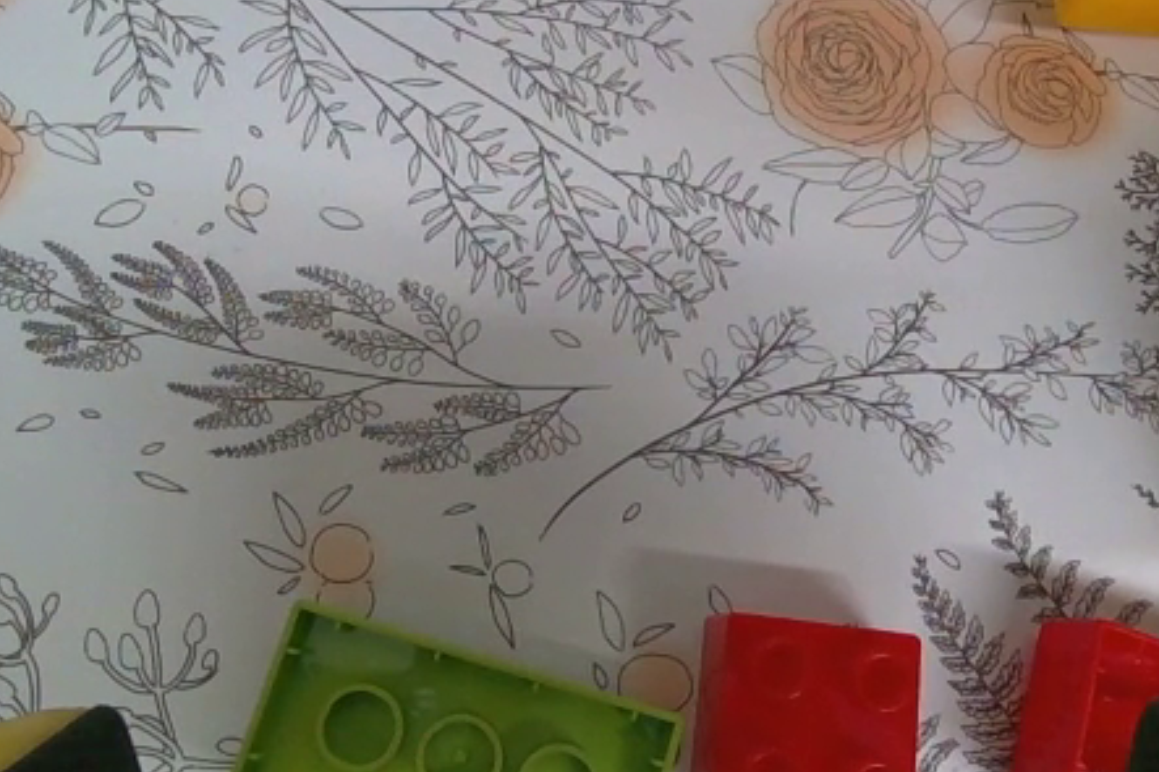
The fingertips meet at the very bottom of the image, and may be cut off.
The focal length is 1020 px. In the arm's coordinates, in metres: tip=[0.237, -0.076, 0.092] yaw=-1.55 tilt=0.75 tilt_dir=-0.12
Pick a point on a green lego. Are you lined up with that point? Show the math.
Green lego: at (472, 768)
Spot straight below the gripper: (571, 722)
Offset right in the image ~ -0.016 m
Offset up in the image ~ -0.007 m
Image right, in the arm's axes = (cos(yaw), sin(yaw)) = (cos(-1.55), sin(-1.55)) = (0.021, -1.000)
Image up, in the arm's axes = (-sin(yaw), cos(yaw)) = (1.000, 0.021)
Move = offset right * image right + offset up * image up = -0.016 * (0.021, -1.000) + (-0.007) * (1.000, 0.021) = (-0.007, 0.016) m
New position = tip + move = (0.237, -0.076) + (-0.007, 0.016) = (0.230, -0.060) m
Length of the move = sqrt((-0.007)**2 + 0.016**2) = 0.017 m
Lined up (within 0.02 m)? 0.017 < 0.02, so yes
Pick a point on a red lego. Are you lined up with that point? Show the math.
Red lego: at (807, 702)
Spot straight below the gripper: (571, 722)
Offset right in the image ~ 0.035 m
Offset up in the image ~ 0.003 m
Image right, in the arm's axes = (cos(yaw), sin(yaw)) = (cos(-1.55), sin(-1.55)) = (0.021, -1.000)
Image up, in the arm's axes = (-sin(yaw), cos(yaw)) = (1.000, 0.021)
Move = offset right * image right + offset up * image up = 0.035 * (0.021, -1.000) + 0.003 * (1.000, 0.021) = (0.004, -0.035) m
New position = tip + move = (0.237, -0.076) + (0.004, -0.035) = (0.241, -0.111) m
Length of the move = sqrt(0.004**2 + (-0.035)**2) = 0.035 m
Lined up (within 0.02 m)? 0.035 >= 0.02, so no
